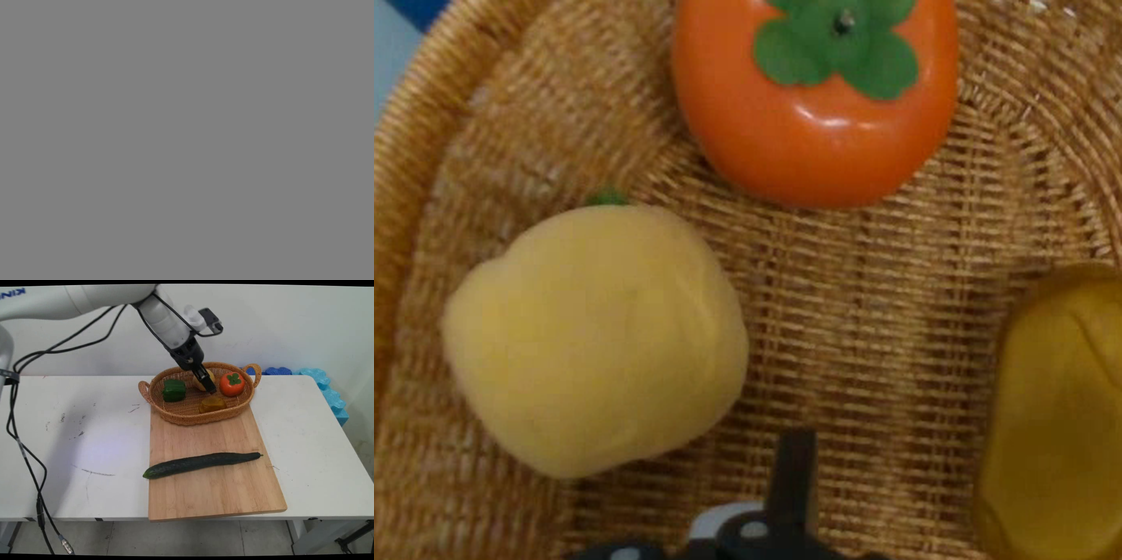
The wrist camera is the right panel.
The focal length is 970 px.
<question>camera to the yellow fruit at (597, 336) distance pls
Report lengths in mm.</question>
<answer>251 millimeters</answer>
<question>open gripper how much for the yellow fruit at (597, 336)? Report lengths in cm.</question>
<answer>8 centimeters</answer>
